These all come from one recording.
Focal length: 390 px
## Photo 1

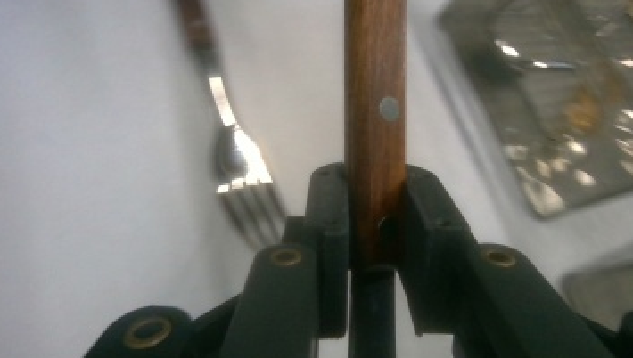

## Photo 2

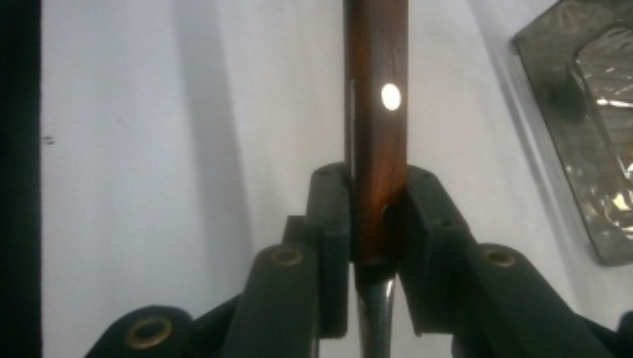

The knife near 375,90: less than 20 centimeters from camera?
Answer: Yes.
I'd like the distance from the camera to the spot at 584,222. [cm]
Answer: ~20.7 centimeters.
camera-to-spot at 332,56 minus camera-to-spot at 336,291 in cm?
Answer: ~10.8 centimeters.
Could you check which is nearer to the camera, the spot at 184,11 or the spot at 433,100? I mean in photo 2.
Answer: The spot at 184,11.
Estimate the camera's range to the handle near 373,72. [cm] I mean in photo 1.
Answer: ~8.7 centimeters.
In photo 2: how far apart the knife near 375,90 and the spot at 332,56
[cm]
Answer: ~11.1 centimeters.
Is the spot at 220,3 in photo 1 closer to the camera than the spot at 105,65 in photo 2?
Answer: No.
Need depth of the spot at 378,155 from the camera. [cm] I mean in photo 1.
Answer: ~8.8 centimeters.
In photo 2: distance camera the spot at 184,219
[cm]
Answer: ~13.1 centimeters.
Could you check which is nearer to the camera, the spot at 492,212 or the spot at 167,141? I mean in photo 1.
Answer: The spot at 167,141.
